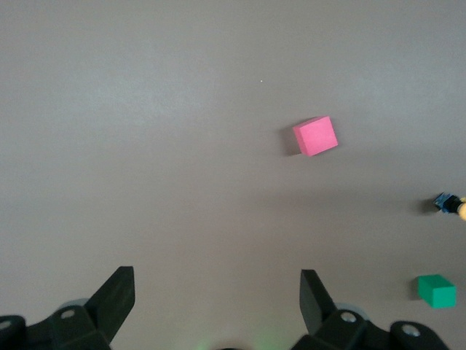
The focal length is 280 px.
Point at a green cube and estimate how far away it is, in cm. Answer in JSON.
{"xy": [435, 289], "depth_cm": 60.9}
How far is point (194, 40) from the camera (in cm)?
55.3
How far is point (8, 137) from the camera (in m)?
0.587
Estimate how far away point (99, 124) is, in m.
0.584
